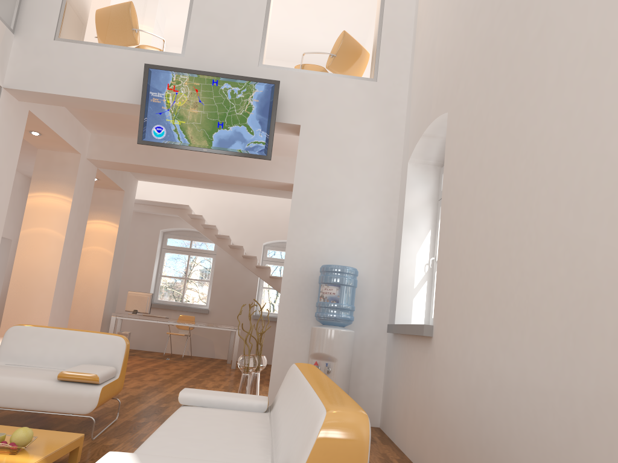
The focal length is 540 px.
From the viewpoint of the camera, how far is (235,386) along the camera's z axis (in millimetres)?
7173

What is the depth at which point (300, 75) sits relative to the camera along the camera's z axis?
229 inches

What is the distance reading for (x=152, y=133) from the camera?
5524 millimetres

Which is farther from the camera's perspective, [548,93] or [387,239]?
[387,239]

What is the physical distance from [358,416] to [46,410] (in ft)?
8.72

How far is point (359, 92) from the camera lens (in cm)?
581

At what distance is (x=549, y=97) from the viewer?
7.90 ft

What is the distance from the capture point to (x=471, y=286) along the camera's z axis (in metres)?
3.13

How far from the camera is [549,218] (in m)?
2.27

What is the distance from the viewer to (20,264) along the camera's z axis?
7.52m

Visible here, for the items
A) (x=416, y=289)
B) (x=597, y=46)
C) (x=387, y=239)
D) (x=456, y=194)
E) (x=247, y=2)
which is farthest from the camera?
(x=247, y=2)

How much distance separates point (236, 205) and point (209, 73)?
6680 millimetres

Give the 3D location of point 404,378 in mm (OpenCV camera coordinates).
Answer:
(797, 1230, 4460)

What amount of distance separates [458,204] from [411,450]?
188 centimetres

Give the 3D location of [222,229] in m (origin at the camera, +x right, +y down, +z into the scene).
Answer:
(-1.92, -0.03, 11.93)

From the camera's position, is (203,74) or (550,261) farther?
(203,74)

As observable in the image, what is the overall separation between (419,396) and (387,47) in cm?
381

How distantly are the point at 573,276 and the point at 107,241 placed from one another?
360 inches

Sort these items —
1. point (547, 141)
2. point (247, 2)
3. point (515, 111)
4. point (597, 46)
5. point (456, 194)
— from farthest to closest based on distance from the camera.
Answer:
1. point (247, 2)
2. point (456, 194)
3. point (515, 111)
4. point (547, 141)
5. point (597, 46)

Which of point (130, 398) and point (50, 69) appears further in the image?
point (50, 69)

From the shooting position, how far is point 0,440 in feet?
8.38

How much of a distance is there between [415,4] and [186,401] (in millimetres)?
4967

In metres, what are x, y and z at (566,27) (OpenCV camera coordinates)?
(1.12, -0.89, 2.33)
